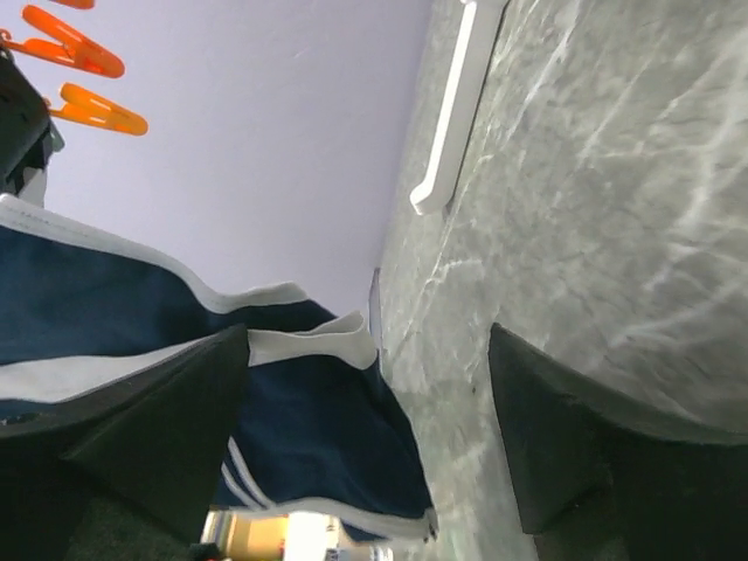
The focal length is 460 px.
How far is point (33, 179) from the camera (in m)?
0.320
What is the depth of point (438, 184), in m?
0.374
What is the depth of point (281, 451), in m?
0.164
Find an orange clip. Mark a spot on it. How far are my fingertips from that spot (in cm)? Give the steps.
Where the fingertips would meet: pixel (366, 335), depth ≈ 14.9 cm
Orange clip: pixel (76, 52), depth ≈ 29.5 cm
Forward = object depth − fingertip depth = 29.5 − 14.9 = 14.6 cm
Right of the fingertips ≈ -19.4 cm
Down from the fingertips ≈ -16.6 cm
Distance = √(forward² + right² + down²) = √(14.6² + (-19.4)² + (-16.6)²) = 29.4 cm
